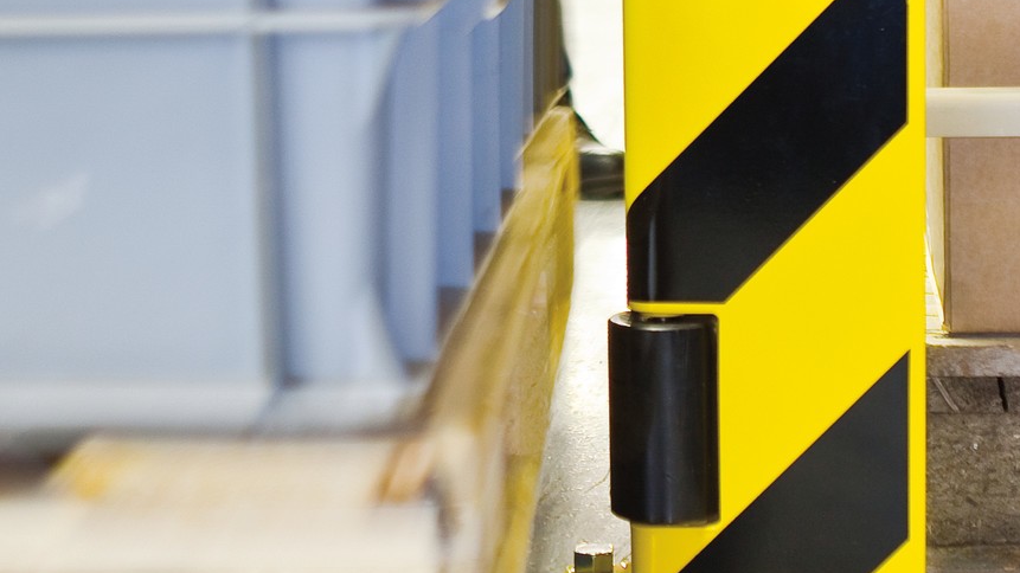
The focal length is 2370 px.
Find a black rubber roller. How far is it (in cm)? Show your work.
Position in the image: (664, 419)
Opposite edges: (661, 317), (668, 523)
Apparent size = √((668 - 661)² + (523 - 317)²) = 206 px
Physical size ≈ 11.3 cm
Distance from the camera = focal length × physical size / apparent size = 2370 × 11.3 / 206 = 130.0 cm
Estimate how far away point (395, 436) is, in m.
0.927
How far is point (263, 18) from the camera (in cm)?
91.3
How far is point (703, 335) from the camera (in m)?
1.302
